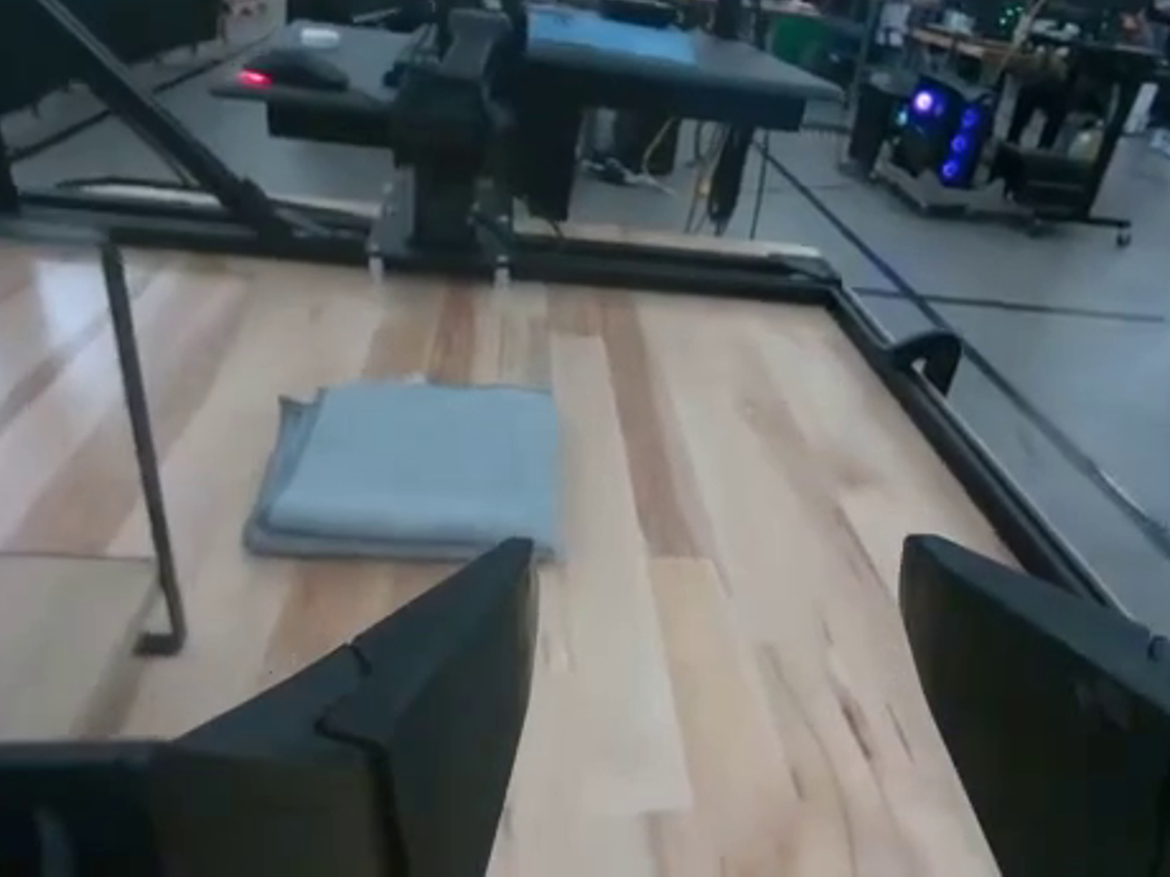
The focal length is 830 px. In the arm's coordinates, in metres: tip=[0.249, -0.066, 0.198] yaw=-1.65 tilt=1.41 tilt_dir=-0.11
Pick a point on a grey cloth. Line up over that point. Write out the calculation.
Grey cloth: at (415, 466)
Spot straight below the gripper: below the image
Error right in the image ~ -0.099 m
Error up in the image ~ 0.295 m
Image right, in the arm's axes = (cos(yaw), sin(yaw)) = (cos(-1.65), sin(-1.65)) = (-0.079, -0.997)
Image up, in the arm's axes = (-sin(yaw), cos(yaw)) = (0.997, -0.079)
Move = error right * image right + error up * image up = -0.099 * (-0.079, -0.997) + 0.295 * (0.997, -0.079) = (0.302, 0.075) m
New position = tip + move = (0.249, -0.066) + (0.302, 0.075) = (0.551, 0.009) m
Length of the move = sqrt(0.302**2 + 0.075**2) = 0.311 m
Lined up before the move (within 0.02 m)? 0.311 >= 0.02, so no
